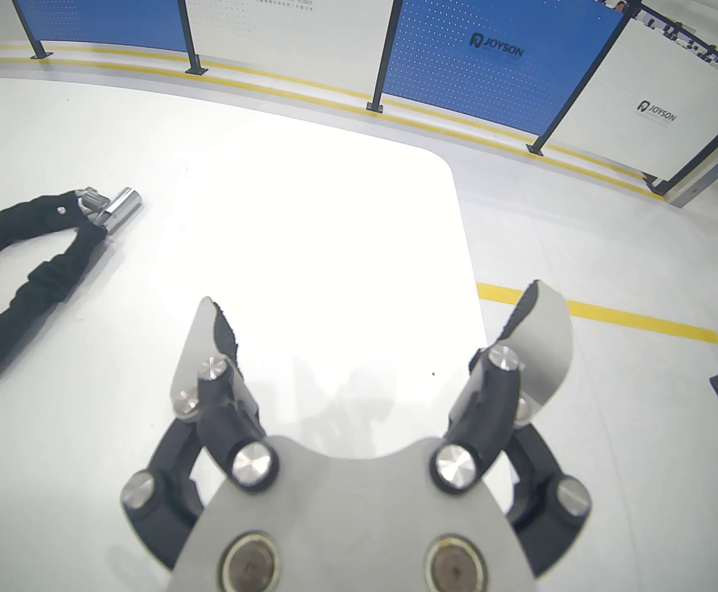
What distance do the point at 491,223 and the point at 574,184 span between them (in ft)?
3.859

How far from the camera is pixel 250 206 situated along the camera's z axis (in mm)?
288

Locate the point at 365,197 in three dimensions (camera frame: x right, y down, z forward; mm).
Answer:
(11, -106, 329)

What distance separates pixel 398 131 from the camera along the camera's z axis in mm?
2113

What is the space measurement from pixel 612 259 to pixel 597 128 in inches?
47.33

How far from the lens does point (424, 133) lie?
2.168 metres

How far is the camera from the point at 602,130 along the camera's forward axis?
2.034 meters

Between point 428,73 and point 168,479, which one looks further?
point 428,73

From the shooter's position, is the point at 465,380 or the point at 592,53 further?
the point at 592,53

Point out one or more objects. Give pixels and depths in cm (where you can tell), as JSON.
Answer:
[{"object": "silver lock cylinder", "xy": [120, 204], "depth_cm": 24.1}, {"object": "chain lock", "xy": [39, 273]}]

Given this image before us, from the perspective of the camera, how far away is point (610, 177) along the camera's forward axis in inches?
91.61

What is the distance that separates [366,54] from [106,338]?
2.493m

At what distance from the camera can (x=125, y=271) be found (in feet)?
0.722

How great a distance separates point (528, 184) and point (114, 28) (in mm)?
3494

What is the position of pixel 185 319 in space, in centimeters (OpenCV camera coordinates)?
(-13.4, 2.8, 20.6)

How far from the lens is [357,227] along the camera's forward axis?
29.6 centimetres

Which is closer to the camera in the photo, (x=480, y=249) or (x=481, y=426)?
(x=481, y=426)

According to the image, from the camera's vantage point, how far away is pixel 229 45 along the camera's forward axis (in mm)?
1977
